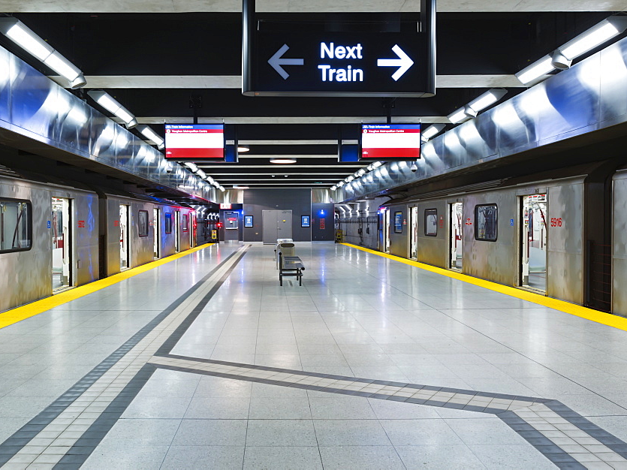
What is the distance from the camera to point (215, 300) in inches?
311

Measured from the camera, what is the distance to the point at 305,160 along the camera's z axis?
17424 mm

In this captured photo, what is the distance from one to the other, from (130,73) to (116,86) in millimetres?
726

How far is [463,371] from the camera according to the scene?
4206mm

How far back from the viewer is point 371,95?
390 cm

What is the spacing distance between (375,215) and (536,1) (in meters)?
18.4

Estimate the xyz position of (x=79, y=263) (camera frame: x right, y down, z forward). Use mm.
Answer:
(-5092, 631, 9769)

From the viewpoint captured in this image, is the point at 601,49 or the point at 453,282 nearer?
the point at 601,49

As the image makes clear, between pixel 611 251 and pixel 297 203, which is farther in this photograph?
pixel 297 203

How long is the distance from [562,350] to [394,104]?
20.6 feet

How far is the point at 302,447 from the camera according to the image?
2716mm

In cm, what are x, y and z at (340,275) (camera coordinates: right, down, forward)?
(70, 105, 1200)

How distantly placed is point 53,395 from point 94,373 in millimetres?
530

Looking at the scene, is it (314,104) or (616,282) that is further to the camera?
(314,104)

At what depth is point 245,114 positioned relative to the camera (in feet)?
30.7

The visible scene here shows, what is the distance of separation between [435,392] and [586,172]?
5.32 meters

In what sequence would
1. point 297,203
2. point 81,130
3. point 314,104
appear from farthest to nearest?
point 297,203, point 314,104, point 81,130

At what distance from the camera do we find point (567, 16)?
6.22 m

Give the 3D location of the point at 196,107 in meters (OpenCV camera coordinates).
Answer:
(-2.39, -2.59, 9.23)

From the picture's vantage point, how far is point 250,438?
2824mm

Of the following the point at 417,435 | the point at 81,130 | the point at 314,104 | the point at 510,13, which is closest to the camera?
the point at 417,435

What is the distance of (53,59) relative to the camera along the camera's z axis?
562 centimetres

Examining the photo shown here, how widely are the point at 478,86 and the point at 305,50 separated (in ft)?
15.9
